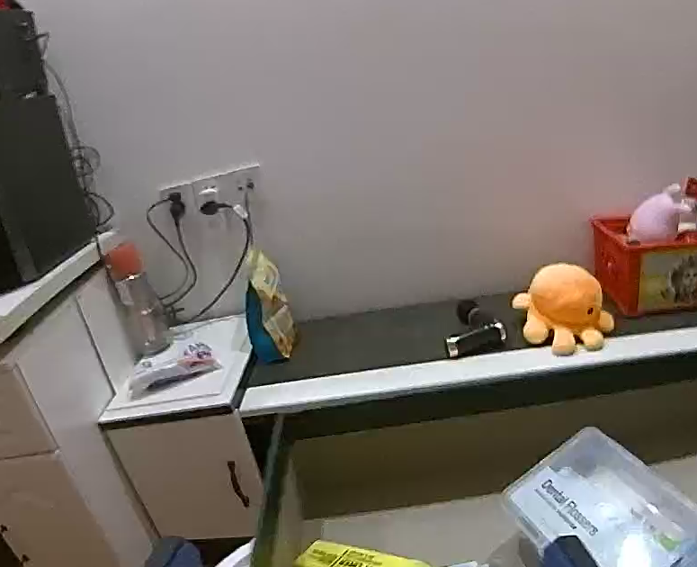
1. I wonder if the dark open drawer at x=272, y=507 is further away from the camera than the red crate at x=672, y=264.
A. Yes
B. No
B
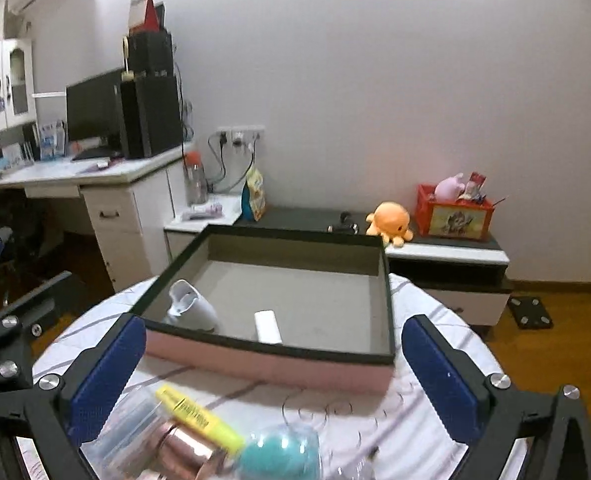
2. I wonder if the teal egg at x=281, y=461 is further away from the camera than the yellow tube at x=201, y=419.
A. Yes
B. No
B
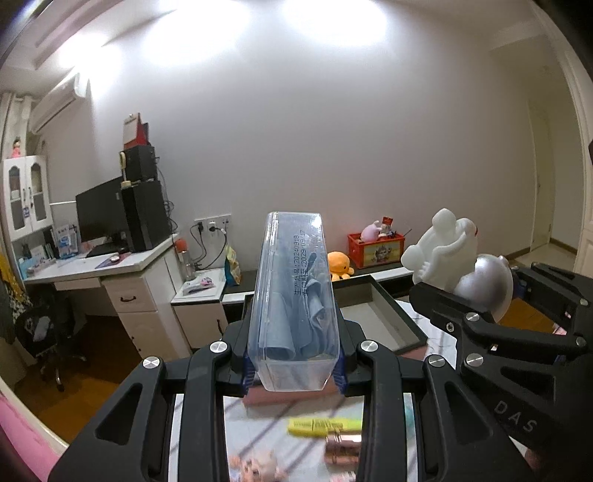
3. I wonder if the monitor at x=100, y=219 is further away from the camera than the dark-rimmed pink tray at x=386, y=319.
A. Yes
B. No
A
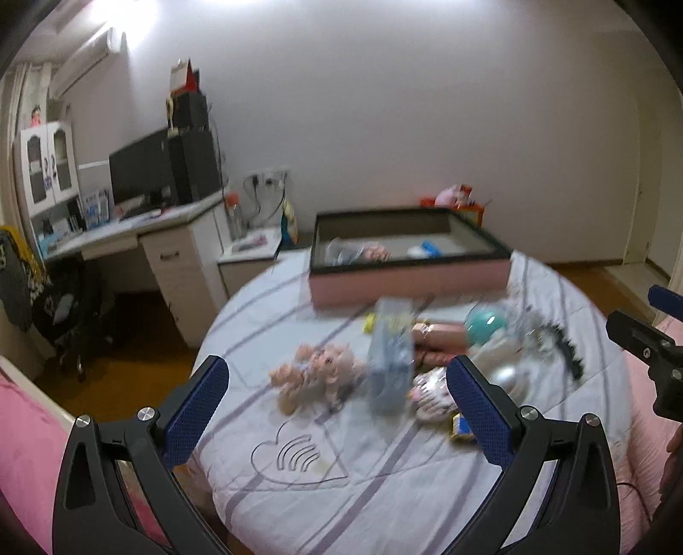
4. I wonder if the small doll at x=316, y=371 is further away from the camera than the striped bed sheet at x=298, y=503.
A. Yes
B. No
A
